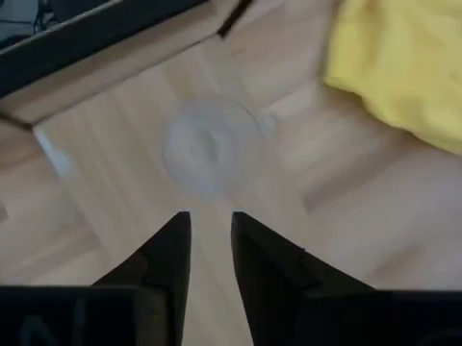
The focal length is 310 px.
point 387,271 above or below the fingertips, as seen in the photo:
below
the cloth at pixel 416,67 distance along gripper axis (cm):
28.0
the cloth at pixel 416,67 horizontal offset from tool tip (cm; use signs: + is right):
+25.2
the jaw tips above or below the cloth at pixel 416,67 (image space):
below
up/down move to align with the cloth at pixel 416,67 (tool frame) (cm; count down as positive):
-5.2
